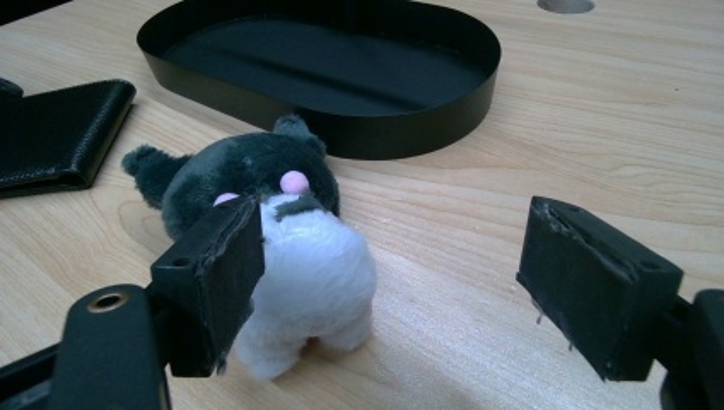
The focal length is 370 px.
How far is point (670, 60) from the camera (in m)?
0.26
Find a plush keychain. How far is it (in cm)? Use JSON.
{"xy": [313, 294], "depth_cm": 11.0}
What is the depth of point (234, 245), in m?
0.08
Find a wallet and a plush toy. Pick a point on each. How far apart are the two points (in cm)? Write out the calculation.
Wallet: at (62, 123), depth ≈ 23.3 cm
Plush toy: at (243, 164), depth ≈ 14.1 cm
Gap across the image ≈ 14.9 cm
Depth gap = 23.3 - 14.1 = 9.2 cm
Total distance = √(gap across the image² + depth gap²) = √(14.9² + 9.2²) = 17.5 cm
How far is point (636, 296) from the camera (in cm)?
6.4
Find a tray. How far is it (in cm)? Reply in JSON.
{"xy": [378, 65], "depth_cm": 28.2}
